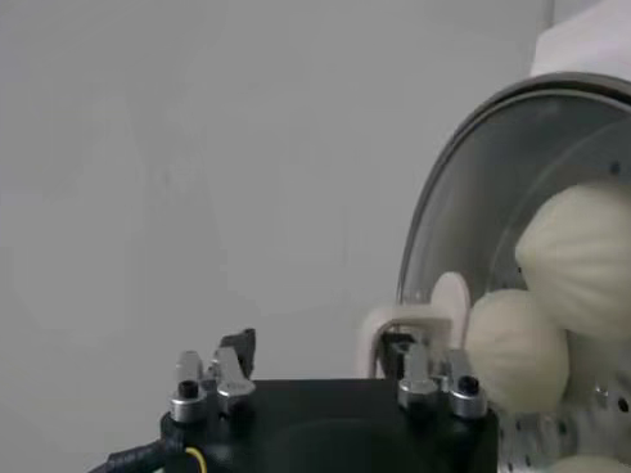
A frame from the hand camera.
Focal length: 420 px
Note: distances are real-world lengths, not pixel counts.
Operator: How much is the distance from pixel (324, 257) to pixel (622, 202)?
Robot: Around 346 mm.
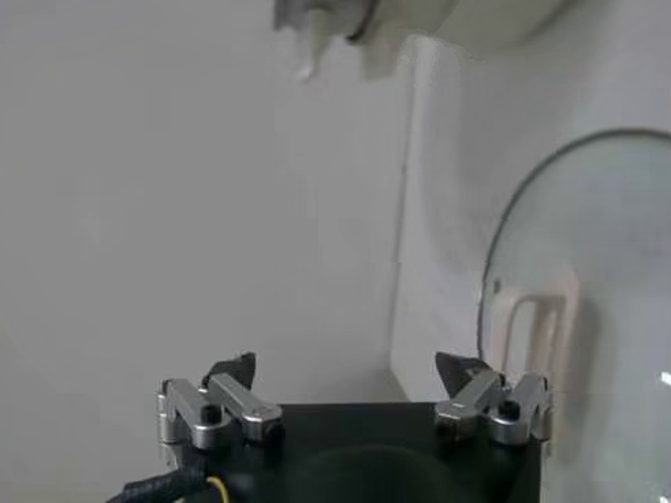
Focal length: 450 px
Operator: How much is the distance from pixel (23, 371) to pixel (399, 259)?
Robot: Around 606 mm.
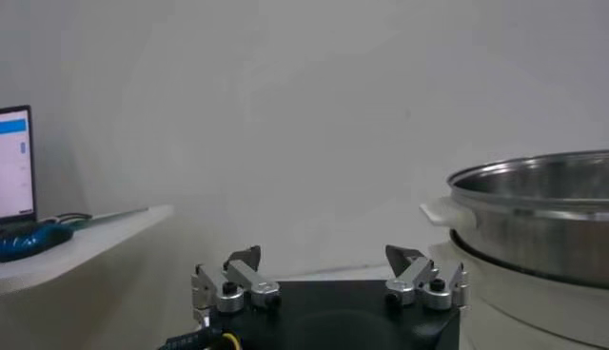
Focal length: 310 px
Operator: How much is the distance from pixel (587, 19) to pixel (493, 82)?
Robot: Around 206 mm.
